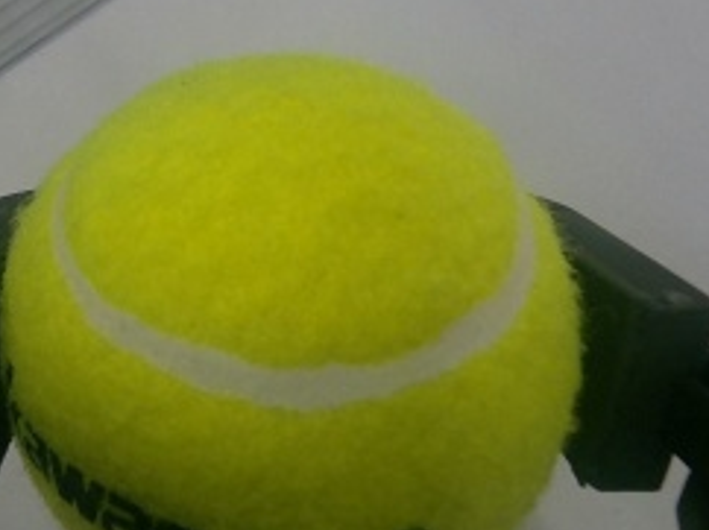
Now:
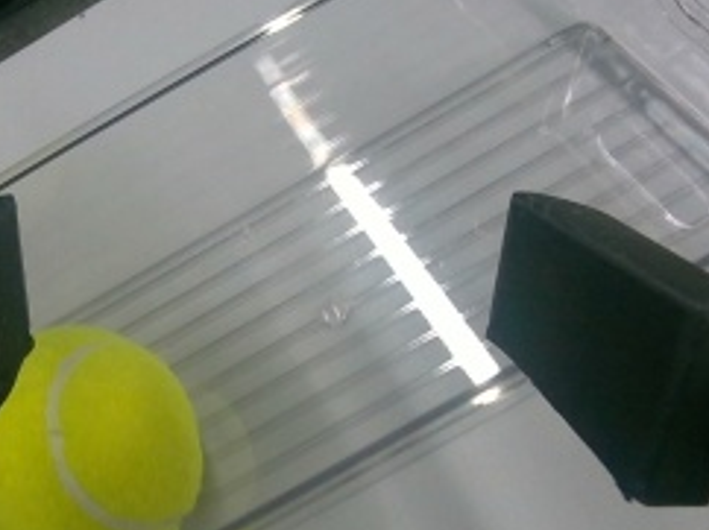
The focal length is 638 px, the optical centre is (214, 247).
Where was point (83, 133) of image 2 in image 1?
out of view
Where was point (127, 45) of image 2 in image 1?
out of view
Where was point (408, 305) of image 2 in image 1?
out of view
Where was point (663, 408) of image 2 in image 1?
on the gripper
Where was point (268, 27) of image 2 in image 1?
out of view
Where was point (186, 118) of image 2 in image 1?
out of view
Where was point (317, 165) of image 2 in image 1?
out of view
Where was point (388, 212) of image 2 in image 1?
out of view
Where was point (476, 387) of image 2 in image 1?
out of view
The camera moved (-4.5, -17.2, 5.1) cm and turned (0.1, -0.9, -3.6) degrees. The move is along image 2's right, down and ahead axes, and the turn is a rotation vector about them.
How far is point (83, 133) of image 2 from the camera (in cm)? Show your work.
Same point in image 1: out of view, so can't triangulate
Depth by eye ≈ 25.6 cm
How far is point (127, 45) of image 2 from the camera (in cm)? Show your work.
Same point in image 1: out of view, so can't triangulate
Depth by eye ≈ 27.1 cm
